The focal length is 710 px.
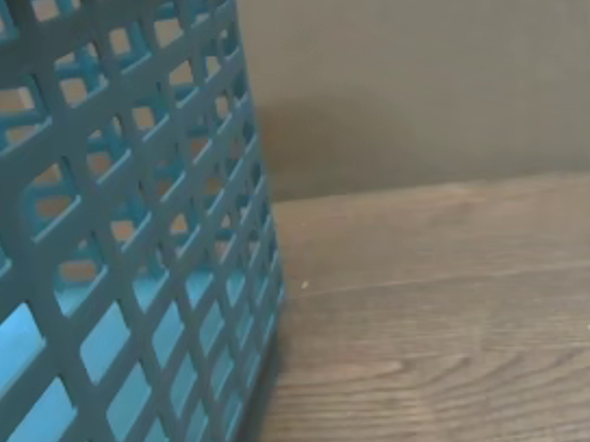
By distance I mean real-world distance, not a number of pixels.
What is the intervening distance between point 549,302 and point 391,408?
12.6cm

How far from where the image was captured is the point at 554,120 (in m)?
0.580

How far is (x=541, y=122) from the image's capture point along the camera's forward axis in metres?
0.584

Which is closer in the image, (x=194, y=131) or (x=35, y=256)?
(x=35, y=256)

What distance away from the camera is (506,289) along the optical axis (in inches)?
17.32

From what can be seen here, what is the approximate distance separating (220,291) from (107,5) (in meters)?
0.126

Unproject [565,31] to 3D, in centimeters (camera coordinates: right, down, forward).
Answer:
(21.5, -15.2, 54.5)

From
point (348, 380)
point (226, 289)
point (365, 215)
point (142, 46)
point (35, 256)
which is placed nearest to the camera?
point (35, 256)

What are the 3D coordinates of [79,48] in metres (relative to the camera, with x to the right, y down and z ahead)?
(-0.059, -0.048, 0.217)

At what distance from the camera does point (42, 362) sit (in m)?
0.184

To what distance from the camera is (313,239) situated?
1.908ft

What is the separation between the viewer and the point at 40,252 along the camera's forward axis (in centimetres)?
18.9

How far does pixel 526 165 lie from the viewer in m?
0.605

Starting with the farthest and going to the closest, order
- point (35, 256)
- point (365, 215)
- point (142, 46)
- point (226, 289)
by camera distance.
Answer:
point (365, 215) > point (226, 289) > point (142, 46) > point (35, 256)

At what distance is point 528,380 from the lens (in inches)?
14.04

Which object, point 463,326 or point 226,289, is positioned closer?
point 226,289

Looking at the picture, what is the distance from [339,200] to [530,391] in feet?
1.048

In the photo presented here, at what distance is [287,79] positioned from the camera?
0.636m

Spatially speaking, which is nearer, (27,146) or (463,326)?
(27,146)

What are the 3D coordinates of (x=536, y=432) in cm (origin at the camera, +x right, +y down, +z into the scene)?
(11.7, 10.2, 32.1)

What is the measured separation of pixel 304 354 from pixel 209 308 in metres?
0.150

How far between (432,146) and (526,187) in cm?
9.6

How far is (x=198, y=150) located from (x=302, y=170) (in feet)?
1.222
